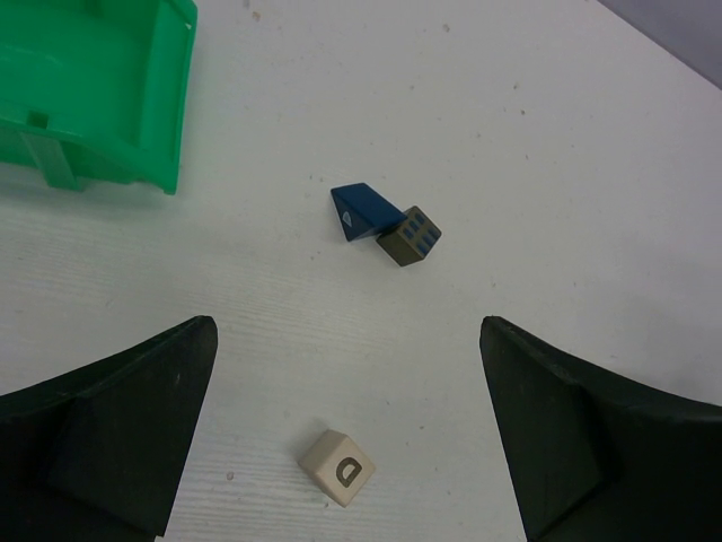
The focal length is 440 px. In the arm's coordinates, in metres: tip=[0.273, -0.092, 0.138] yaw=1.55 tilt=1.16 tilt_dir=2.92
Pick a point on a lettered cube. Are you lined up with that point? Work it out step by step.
Lettered cube: at (412, 239)
Going straight down, the gripper lands at: (252, 370)
Gap right in the image ≈ 0.097 m
Gap up in the image ≈ 0.091 m
Image right, in the arm's axes = (cos(yaw), sin(yaw)) = (cos(1.55), sin(1.55)) = (0.021, 1.000)
Image up, in the arm's axes = (-sin(yaw), cos(yaw)) = (-1.000, 0.021)
Move = gap right · image right + gap up · image up = 0.097 · (0.021, 1.000) + 0.091 · (-1.000, 0.021) = (-0.089, 0.099) m
Goal = tip + move = (0.273, -0.092) + (-0.089, 0.099) = (0.184, 0.007) m
Distance to move = √((-0.089)² + 0.099²) = 0.133 m
Lined up (within 0.02 m)? 0.133 ≥ 0.02, so no
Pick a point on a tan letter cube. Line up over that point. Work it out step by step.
Tan letter cube: at (334, 462)
Going straight down, the gripper lands at: (252, 370)
Gap right in the image ≈ 0.046 m
Gap up in the image ≈ -0.053 m
Image right, in the arm's axes = (cos(yaw), sin(yaw)) = (cos(1.55), sin(1.55)) = (0.021, 1.000)
Image up, in the arm's axes = (-sin(yaw), cos(yaw)) = (-1.000, 0.021)
Move = gap right · image right + gap up · image up = 0.046 · (0.021, 1.000) + (-0.053) · (-1.000, 0.021) = (0.054, 0.045) m
Goal = tip + move = (0.273, -0.092) + (0.054, 0.045) = (0.327, -0.047) m
Distance to move = √(0.054² + 0.045²) = 0.070 m
Lined up to begin with (within 0.02 m)? 0.070 ≥ 0.02, so no
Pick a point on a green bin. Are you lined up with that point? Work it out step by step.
Green bin: at (94, 70)
Going straight down, the gripper lands at: (252, 370)
Gap right in the image ≈ -0.111 m
Gap up in the image ≈ 0.173 m
Image right, in the arm's axes = (cos(yaw), sin(yaw)) = (cos(1.55), sin(1.55)) = (0.021, 1.000)
Image up, in the arm's axes = (-sin(yaw), cos(yaw)) = (-1.000, 0.021)
Move = gap right · image right + gap up · image up = -0.111 · (0.021, 1.000) + 0.173 · (-1.000, 0.021) = (-0.175, -0.107) m
Goal = tip + move = (0.273, -0.092) + (-0.175, -0.107) = (0.098, -0.199) m
Distance to move = √((-0.175)² + (-0.107)²) = 0.205 m
Lined up (within 0.02 m)? 0.205 ≥ 0.02, so no
